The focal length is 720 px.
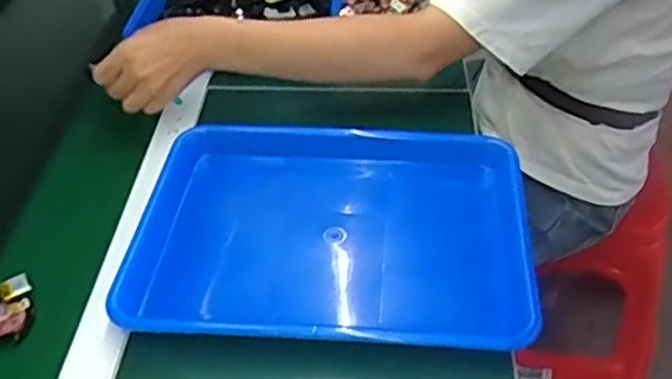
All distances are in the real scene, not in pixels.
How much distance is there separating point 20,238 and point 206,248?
0.510 feet

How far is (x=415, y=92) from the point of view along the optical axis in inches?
31.49

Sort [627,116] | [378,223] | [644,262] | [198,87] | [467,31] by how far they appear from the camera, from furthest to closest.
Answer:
[644,262] → [627,116] → [198,87] → [467,31] → [378,223]

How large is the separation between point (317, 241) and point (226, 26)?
0.23 m

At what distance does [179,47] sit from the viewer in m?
0.71

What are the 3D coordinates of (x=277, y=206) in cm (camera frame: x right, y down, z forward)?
(-5.6, 1.6, 69.4)

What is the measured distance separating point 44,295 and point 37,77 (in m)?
0.91

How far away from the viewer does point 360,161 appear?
0.71 metres

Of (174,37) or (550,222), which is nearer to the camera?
(174,37)

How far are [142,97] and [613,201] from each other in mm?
619

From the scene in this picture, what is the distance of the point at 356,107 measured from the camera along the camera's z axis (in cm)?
82.0

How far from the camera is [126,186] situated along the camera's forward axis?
0.69 meters

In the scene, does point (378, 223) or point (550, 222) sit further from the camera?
point (550, 222)

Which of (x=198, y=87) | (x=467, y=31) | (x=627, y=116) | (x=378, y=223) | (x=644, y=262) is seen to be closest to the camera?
(x=378, y=223)

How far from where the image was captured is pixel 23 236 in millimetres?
628

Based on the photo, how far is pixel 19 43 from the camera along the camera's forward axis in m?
1.34

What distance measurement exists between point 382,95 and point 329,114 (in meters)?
0.06

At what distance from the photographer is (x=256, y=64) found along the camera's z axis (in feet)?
2.43

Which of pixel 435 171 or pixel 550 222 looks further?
pixel 550 222

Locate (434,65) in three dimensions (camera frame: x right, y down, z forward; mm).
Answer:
(106, -133, 764)

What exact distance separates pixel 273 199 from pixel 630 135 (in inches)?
20.04

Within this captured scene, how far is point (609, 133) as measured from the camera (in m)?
0.92

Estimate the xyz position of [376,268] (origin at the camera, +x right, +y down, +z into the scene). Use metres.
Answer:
(0.035, 0.066, 0.606)
